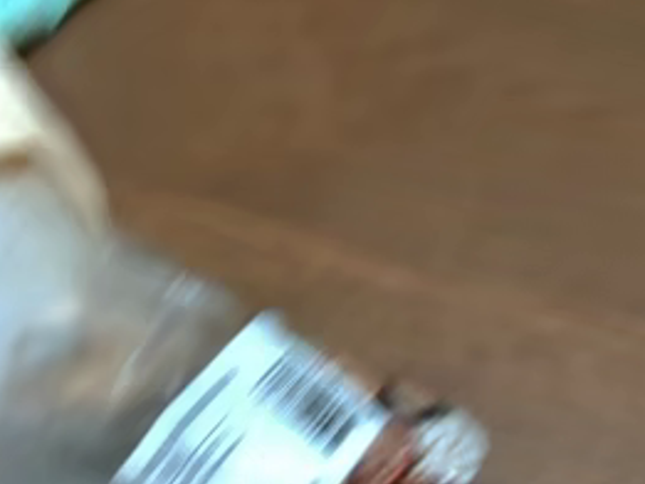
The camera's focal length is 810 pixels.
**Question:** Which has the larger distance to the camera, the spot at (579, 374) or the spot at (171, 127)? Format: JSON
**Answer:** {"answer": "spot at (171, 127)"}

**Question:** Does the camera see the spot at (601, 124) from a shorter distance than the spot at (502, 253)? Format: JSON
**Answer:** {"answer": false}

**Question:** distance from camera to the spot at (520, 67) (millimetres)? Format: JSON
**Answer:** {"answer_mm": 348}

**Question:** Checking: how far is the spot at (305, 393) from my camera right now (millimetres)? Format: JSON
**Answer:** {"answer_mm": 194}

